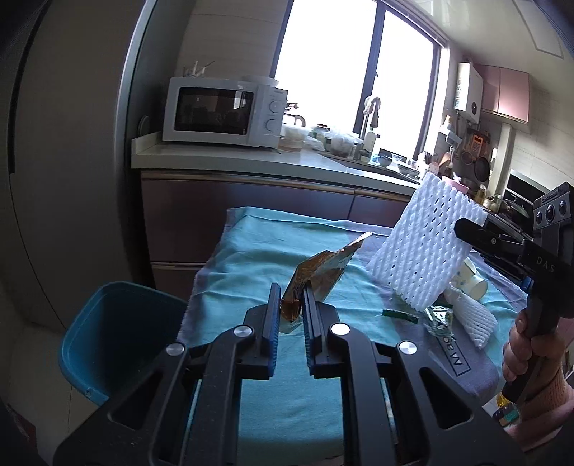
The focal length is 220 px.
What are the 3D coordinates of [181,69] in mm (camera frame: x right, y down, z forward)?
(-538, -813, 784)

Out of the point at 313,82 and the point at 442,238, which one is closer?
the point at 442,238

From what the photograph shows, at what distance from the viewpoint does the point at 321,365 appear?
63 millimetres

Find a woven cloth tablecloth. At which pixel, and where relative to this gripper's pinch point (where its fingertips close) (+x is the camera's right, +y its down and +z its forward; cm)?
(258,251), offset (-4.8, -0.5, 21.2)

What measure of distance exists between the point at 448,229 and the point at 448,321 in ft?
0.594

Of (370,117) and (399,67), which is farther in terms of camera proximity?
(399,67)

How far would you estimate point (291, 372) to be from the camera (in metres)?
0.182

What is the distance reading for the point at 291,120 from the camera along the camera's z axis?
106.2cm

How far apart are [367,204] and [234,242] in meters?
0.621

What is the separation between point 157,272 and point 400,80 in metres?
1.989

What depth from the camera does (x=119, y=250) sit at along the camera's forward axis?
1.679 ft

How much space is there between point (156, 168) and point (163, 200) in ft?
0.335

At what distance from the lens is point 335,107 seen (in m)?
1.257

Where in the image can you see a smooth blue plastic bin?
[107, 322]

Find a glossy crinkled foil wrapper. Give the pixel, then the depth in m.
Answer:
(319, 272), 0.125 m

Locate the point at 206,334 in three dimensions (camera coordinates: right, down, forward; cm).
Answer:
(-8.4, 10.5, 19.8)

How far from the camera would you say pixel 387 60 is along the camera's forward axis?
1157 millimetres

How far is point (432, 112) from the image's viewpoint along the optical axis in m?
1.464

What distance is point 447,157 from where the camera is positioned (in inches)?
56.79

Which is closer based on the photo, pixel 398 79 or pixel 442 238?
pixel 442 238
